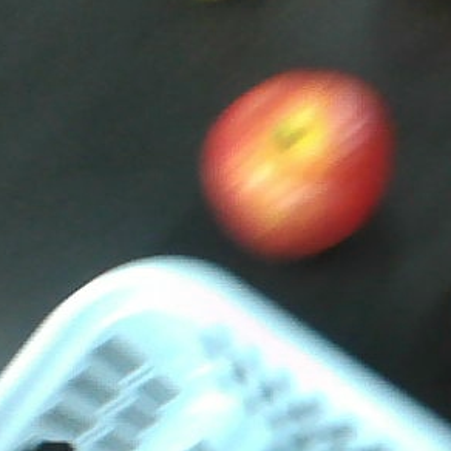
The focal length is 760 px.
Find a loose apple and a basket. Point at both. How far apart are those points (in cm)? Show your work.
Loose apple: pixel (297, 161), depth ≈ 39.3 cm
Basket: pixel (159, 289), depth ≈ 31.3 cm
Offset across the image ≈ 9.1 cm
Depth offset = 39.3 - 31.3 = 8.0 cm
Total distance = √(offset across the image² + depth offset²) = √(9.1² + 8.0²) = 12.1 cm
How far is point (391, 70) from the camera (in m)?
0.51
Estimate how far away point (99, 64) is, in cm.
53.6
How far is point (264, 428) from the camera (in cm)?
40.4
